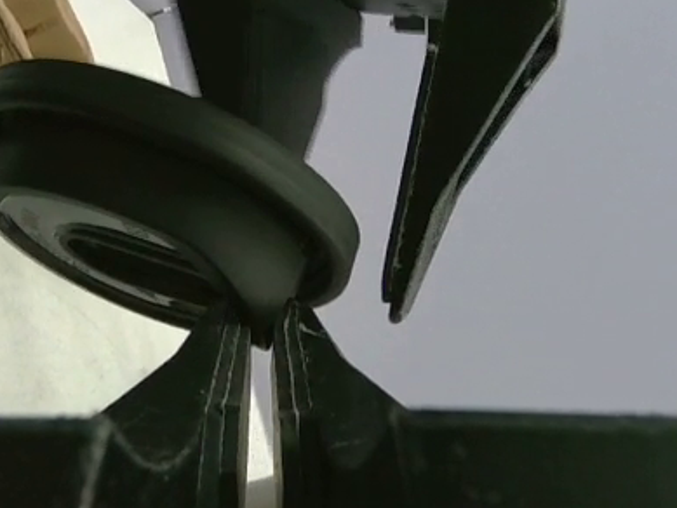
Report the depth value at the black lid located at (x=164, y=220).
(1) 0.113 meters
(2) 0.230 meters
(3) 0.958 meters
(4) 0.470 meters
1
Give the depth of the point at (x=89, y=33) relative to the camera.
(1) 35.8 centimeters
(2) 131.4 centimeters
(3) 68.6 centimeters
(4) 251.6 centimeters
3
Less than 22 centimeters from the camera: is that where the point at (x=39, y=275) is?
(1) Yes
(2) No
2
